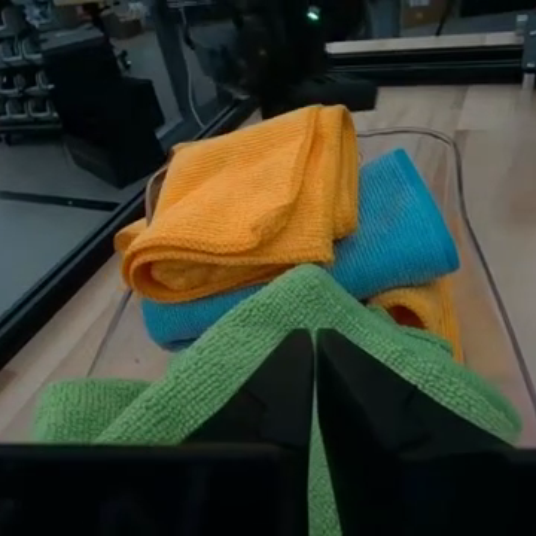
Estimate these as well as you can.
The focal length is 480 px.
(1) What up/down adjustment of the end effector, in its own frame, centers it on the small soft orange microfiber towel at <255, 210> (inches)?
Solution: Offset is 0.4 in up.
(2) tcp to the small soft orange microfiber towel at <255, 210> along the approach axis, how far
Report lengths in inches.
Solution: Approximately 4.1 in.
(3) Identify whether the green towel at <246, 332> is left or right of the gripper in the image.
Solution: Hmm, left.
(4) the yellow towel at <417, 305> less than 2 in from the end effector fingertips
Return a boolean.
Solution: False
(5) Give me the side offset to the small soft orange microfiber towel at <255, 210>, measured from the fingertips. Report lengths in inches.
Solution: Maybe 0.8 in to the left.
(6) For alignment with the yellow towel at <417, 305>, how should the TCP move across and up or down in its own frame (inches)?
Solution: It's 2.0 in to the right and 1.2 in down.
